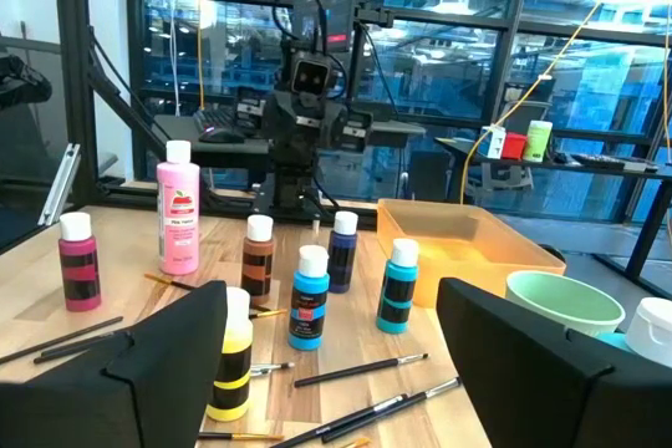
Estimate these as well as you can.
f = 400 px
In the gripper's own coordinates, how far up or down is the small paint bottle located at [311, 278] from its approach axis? 11.8 cm down
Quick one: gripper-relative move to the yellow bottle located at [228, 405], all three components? 6.5 cm left; 17.4 cm down; 13.5 cm forward
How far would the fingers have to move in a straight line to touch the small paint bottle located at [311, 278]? 25.6 cm
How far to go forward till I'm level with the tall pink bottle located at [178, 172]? 36.3 cm
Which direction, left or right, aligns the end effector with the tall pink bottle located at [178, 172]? left
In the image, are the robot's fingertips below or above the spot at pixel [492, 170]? below
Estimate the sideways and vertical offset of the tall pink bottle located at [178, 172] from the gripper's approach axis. 15.4 cm left; 5.4 cm down
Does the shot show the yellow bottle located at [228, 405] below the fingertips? yes
